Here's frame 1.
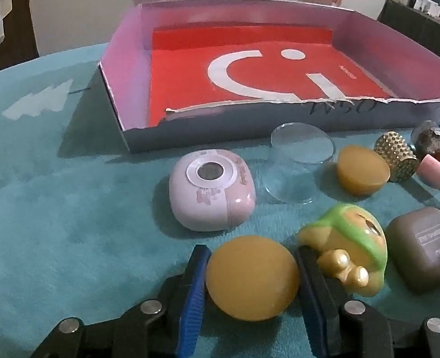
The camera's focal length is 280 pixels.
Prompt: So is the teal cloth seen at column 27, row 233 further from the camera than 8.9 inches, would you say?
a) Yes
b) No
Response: b)

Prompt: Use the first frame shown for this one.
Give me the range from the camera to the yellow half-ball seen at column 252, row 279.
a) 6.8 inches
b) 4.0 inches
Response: b)

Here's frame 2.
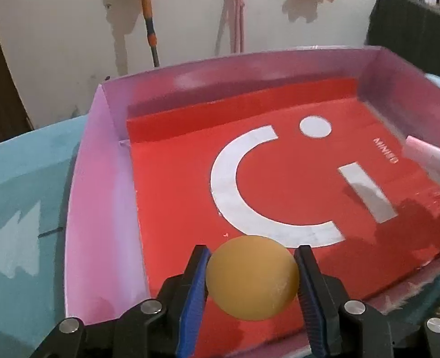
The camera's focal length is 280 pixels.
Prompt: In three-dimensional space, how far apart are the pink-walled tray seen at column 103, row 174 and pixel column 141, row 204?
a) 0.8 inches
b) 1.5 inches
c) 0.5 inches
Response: b)

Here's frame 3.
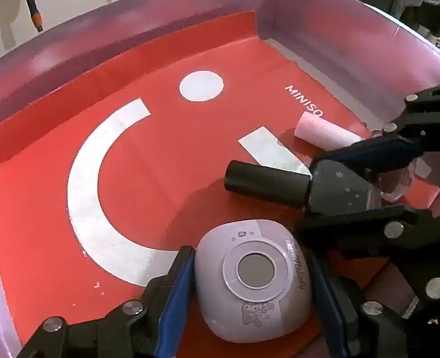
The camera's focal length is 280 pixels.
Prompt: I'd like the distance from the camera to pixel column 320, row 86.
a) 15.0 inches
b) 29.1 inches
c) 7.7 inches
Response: c)

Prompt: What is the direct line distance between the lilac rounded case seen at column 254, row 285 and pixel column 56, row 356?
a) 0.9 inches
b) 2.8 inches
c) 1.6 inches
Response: b)

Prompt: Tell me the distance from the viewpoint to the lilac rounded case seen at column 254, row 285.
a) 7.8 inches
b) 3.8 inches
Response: b)

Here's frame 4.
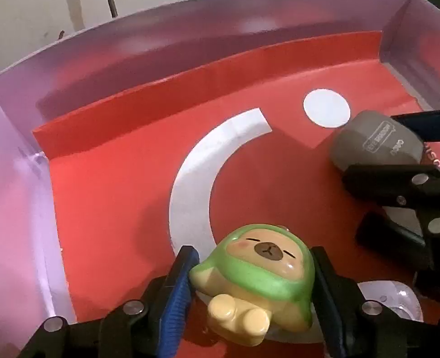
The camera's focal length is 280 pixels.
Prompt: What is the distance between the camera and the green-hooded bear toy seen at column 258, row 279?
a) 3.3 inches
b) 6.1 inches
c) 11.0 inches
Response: a)

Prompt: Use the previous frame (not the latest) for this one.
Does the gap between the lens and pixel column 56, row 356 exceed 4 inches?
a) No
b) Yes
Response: a)

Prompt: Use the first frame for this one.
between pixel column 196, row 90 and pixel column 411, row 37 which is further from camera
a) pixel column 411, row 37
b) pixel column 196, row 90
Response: a)

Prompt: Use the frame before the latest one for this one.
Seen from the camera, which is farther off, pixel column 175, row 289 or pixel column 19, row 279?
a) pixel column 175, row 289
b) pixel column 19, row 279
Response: b)

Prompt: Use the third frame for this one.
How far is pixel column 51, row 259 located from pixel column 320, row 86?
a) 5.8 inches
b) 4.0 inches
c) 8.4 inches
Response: c)

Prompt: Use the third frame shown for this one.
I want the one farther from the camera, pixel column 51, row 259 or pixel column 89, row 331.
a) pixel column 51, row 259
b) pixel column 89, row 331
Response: a)

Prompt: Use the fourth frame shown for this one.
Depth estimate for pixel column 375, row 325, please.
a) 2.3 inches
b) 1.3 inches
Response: a)

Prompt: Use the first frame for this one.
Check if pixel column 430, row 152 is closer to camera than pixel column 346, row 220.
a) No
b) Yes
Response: a)

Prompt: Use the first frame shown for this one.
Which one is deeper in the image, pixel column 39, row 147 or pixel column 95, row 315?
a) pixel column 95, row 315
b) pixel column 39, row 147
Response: b)

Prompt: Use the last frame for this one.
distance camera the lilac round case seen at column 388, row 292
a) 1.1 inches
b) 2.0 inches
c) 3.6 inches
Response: c)

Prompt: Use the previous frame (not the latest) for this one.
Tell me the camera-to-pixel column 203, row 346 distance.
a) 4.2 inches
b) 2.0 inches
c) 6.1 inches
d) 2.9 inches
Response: a)

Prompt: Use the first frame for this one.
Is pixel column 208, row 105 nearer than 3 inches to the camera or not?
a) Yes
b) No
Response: b)

